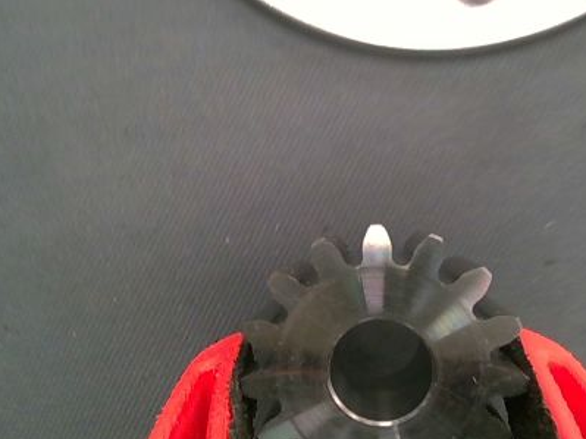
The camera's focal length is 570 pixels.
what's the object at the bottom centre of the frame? a metal gear
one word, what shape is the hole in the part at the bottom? round
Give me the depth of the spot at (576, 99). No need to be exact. 116 millimeters
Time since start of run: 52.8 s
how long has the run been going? The run has been going for 52.8 s.
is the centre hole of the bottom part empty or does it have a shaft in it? empty
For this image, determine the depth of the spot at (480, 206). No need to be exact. 120 millimeters
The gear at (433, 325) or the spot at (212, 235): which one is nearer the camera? The gear at (433, 325)
